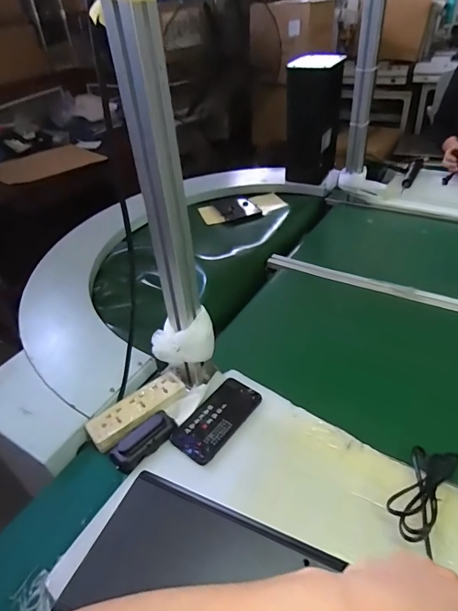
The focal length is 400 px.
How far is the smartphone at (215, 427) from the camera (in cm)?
65.2
